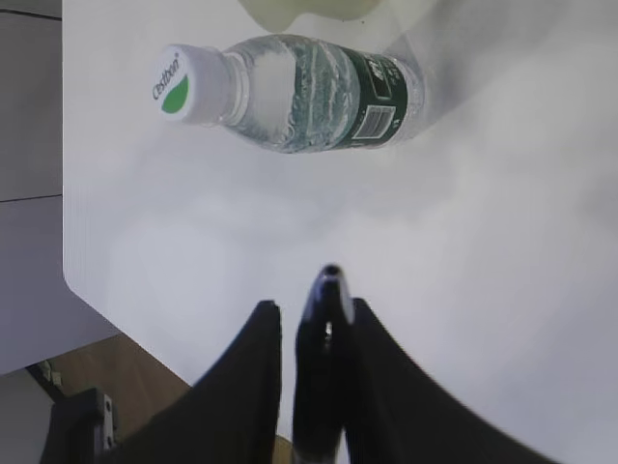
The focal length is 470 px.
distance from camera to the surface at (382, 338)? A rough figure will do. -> 0.09 m.
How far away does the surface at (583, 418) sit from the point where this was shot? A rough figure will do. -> 0.27 m.
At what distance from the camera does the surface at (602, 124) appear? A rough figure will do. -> 0.25 m.
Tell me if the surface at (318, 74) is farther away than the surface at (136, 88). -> No.
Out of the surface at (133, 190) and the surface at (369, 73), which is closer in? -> The surface at (369, 73).
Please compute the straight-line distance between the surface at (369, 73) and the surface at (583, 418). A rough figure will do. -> 0.23 m.
